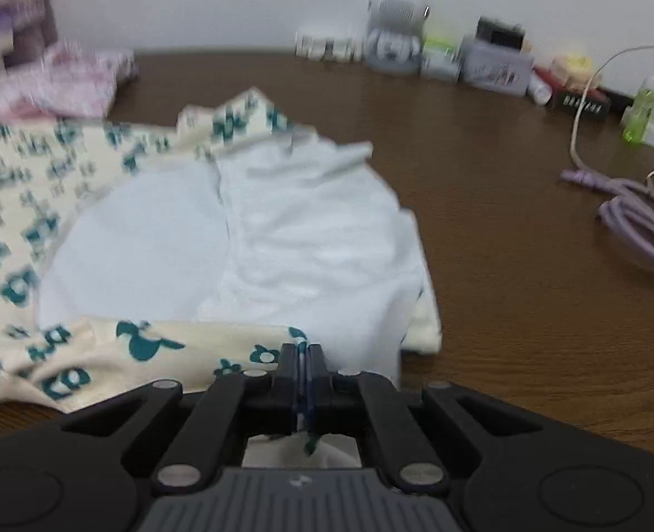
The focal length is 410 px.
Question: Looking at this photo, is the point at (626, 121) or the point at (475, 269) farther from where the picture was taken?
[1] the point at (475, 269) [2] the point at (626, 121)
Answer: 2

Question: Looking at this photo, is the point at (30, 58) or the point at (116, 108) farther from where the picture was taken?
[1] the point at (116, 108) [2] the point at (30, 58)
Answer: 2

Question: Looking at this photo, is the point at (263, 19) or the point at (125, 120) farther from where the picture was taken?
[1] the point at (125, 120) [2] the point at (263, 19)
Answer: 2

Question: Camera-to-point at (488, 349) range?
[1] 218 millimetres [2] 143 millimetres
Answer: 1

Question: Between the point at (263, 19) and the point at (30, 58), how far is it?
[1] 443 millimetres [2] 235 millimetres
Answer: 1

